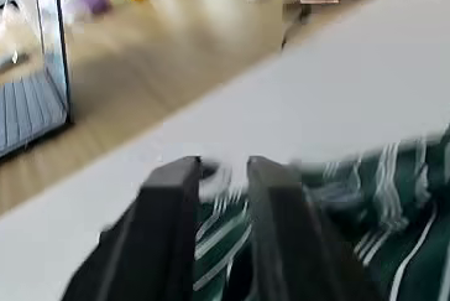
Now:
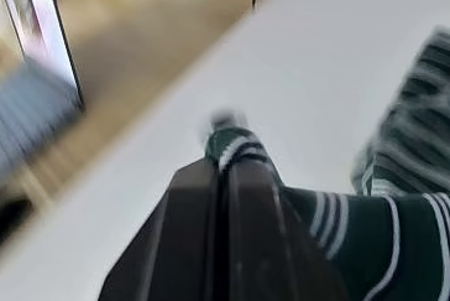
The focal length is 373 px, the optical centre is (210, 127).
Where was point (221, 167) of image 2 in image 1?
on the gripper
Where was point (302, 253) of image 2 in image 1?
on the gripper
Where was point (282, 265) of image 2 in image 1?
on the gripper
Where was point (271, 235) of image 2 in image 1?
on the gripper
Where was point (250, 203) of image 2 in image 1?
on the gripper
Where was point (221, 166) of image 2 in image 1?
on the gripper
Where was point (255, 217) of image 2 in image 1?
on the gripper
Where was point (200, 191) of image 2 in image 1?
on the gripper
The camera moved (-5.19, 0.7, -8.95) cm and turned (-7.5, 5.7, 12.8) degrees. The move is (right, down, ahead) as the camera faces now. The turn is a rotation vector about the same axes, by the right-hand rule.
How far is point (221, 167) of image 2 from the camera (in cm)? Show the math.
Match in image 1: it moves with the camera, so can't triangulate
Estimated depth: about 8.4 cm
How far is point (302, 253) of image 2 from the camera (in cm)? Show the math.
Match in image 1: it moves with the camera, so can't triangulate
Estimated depth: about 6.1 cm
